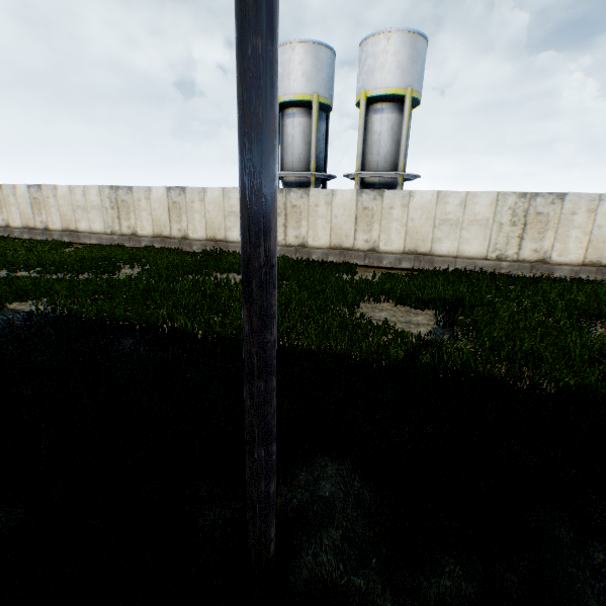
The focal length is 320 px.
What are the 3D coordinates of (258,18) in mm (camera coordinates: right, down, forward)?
(-205, -1319, 1503)

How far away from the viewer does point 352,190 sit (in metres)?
15.7

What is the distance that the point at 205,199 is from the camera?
1818 centimetres

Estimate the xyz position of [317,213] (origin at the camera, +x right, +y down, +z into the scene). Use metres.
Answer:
(0.74, -4.54, 16.54)

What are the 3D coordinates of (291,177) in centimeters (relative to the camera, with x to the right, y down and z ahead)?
(-75, -875, 2261)

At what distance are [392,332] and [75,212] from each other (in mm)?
22661

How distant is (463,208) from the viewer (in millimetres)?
14502

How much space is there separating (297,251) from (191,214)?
6.70 metres

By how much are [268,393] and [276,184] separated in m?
1.27

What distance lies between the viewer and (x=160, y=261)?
1518cm

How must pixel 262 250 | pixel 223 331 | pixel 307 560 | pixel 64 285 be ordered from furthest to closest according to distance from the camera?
pixel 64 285, pixel 223 331, pixel 307 560, pixel 262 250

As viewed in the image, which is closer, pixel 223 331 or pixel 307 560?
pixel 307 560

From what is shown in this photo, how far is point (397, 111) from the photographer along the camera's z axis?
19765 millimetres

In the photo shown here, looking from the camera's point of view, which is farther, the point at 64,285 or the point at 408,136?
the point at 408,136

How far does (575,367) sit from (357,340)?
3838 mm

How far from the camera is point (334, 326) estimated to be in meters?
7.07

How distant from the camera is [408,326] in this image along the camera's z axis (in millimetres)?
8391

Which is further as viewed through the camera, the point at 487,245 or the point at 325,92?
the point at 325,92

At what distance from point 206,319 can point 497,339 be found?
6166 millimetres

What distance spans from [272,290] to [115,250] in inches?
702

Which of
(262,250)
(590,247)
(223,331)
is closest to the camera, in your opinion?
(262,250)

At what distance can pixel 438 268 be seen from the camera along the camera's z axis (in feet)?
50.7

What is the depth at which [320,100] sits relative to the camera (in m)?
20.9
